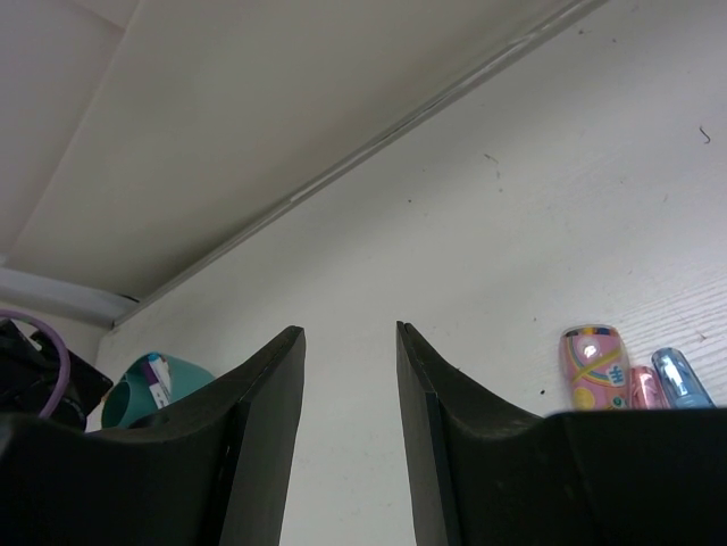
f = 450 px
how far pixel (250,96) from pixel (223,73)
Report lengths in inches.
1.7
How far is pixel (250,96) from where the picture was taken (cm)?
56.6
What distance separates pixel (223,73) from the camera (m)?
0.531
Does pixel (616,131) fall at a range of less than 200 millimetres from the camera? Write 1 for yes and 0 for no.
0
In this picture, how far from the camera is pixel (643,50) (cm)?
45.3
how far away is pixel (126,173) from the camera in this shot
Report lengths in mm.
646
